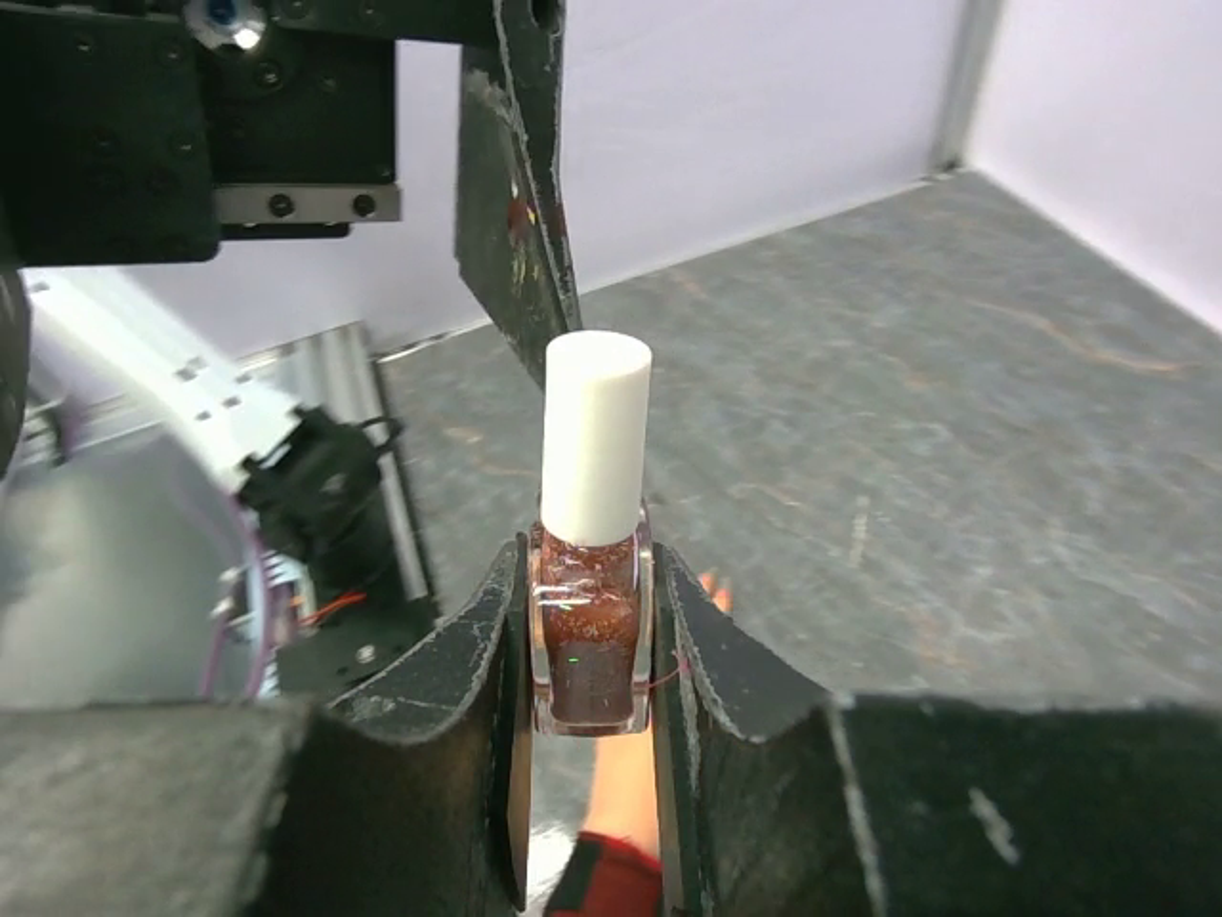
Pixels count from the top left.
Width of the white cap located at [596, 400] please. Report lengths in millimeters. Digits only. 15
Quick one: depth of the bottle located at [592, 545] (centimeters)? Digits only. 11.8
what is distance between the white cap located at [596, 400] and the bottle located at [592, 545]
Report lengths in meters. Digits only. 0.025
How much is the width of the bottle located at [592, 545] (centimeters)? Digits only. 1.9
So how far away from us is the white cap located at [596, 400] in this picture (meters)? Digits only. 0.106
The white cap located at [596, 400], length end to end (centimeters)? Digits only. 3.3
